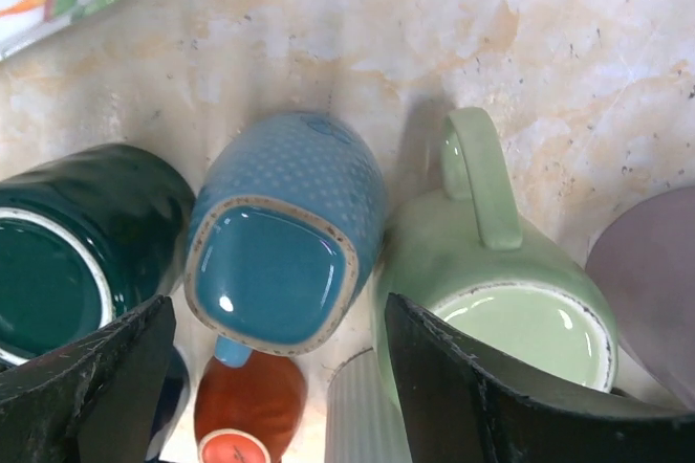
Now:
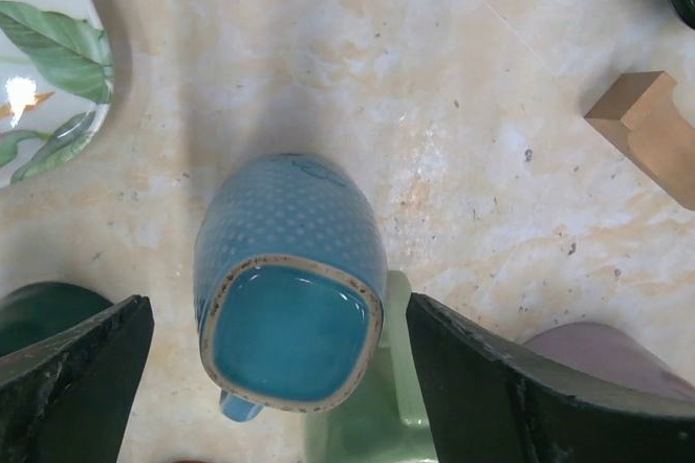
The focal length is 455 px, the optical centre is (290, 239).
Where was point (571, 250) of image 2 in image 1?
[693, 93]
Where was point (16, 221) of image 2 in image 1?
[77, 78]
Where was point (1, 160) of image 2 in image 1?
[62, 7]
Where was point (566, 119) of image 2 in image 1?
out of view
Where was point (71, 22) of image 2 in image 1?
out of view
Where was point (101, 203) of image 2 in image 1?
[160, 54]
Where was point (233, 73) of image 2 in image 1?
out of view
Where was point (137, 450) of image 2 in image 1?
[198, 331]
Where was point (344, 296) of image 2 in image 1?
moved
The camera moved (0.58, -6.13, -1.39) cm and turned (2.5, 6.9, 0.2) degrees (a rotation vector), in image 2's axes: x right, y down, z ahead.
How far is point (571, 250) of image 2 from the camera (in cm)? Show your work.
Same point in image 1: (693, 93)
Lens distortion: small
Corrected for the turn = (693, 93) rotated by (-2.5, -6.9, -0.2) degrees = (600, 125)
Disparity in y = 125 - 250 = -125 px
Pixels from centre = 125 - 239 = -114 px
Depth = (focal length * move down - pixels from centre * move ahead) / disparity = (455 * (-6.13) - (-114) * (-1.39)) / (-125) = (-2789.15 - 158.46) / (-125) = -2947.61 / (-125) = 23.6 cm
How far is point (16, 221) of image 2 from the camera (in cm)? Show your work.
Same point in image 1: (77, 78)
Lens distortion: small
Corrected for the turn = (77, 78) rotated by (-2.5, -6.9, -0.2) degrees = (9, 91)
Disparity in y = 91 - 221 = -130 px
Pixels from centre = 91 - 239 = -148 px
Depth = (focal length * move down - pixels from centre * move ahead) / disparity = (455 * (-6.13) - (-148) * (-1.39)) / (-130) = (-2789.15 - 205.72) / (-130) = -2994.87 / (-130) = 23.0 cm
